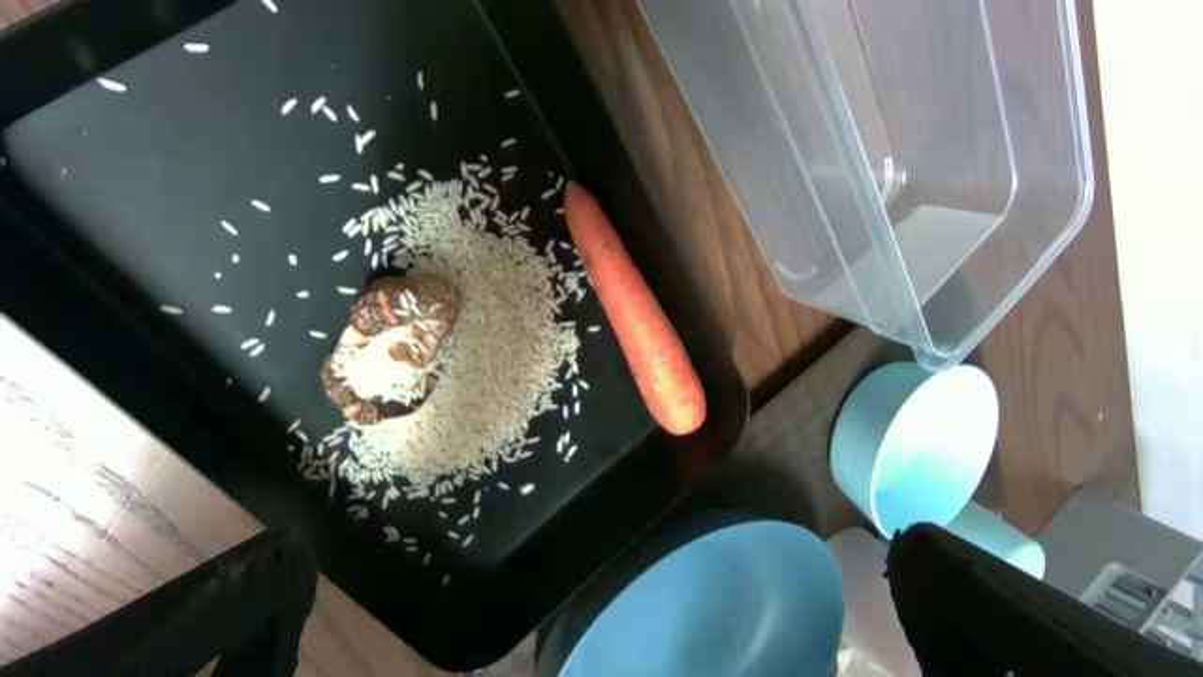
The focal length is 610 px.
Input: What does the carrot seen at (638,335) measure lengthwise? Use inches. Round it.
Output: 5 inches
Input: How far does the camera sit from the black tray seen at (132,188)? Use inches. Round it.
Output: 8 inches
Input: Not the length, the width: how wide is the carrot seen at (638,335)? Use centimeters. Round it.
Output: 2 centimeters
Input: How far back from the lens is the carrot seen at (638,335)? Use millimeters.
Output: 284 millimeters
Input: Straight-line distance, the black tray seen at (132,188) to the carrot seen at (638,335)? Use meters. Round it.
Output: 0.20 meters
